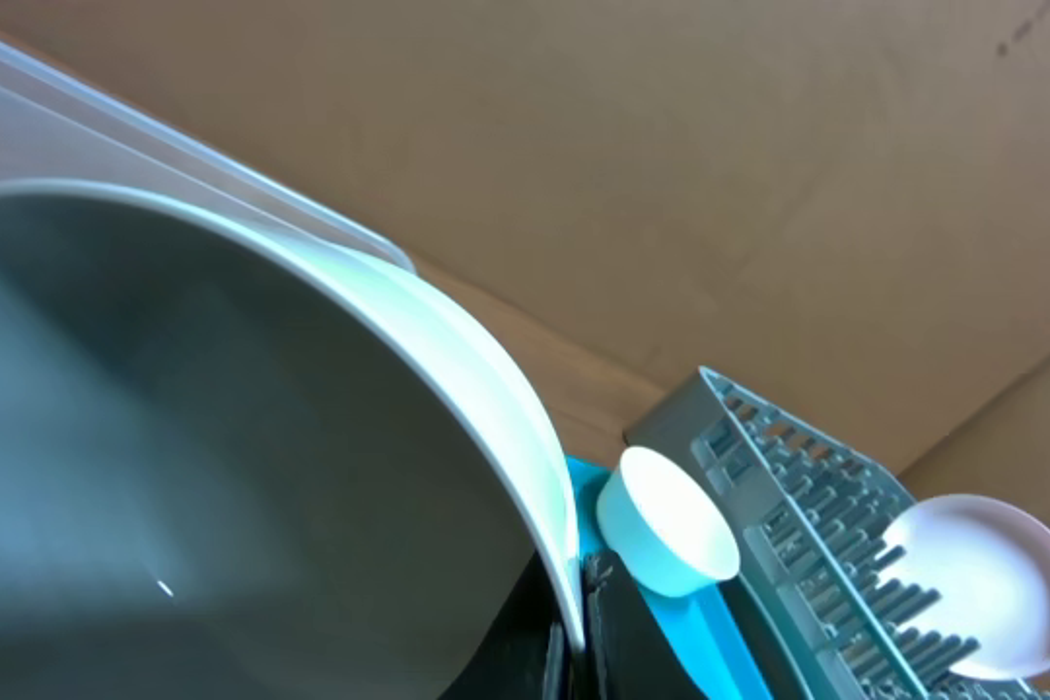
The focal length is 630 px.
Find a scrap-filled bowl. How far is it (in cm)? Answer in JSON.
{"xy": [261, 487], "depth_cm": 13.6}
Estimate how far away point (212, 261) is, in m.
0.11
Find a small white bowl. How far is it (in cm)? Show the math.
Location: (656, 545)
Endpoints: (618, 468), (707, 584)
Size in the image = sqrt((707 - 618)**2 + (584 - 468)**2) = 146 px
Actual size ~ 9.9 cm
Depth = focal length * actual size / size in the image = 630 * 9.9 / 146 = 42.7 cm
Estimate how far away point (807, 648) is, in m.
0.45
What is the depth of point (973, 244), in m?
0.84
